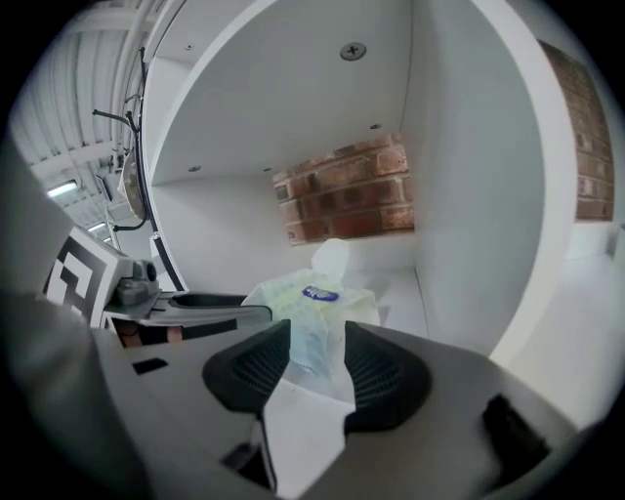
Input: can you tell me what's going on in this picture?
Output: a gripper is reaching into a white cubby toward a pale, soft-looking pack with a blue logo, with some brick visible behind.
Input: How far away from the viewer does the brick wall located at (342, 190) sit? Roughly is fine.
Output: Around 33cm.
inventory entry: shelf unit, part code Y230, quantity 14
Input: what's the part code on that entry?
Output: the part code is Y230.
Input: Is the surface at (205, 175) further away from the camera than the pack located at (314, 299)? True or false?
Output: True.
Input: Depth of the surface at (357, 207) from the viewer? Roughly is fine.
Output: 33cm or so.
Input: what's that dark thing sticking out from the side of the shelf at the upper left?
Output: a black hook
